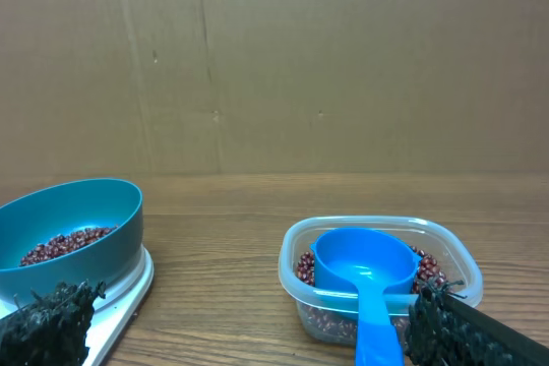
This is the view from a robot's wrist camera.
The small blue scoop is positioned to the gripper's right.
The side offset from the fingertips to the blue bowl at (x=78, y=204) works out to 22.2 centimeters to the left.
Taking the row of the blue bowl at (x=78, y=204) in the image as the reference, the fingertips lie below it.
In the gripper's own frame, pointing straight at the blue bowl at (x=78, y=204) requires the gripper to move down.
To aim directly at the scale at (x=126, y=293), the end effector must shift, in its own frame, down.
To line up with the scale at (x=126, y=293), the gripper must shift left.
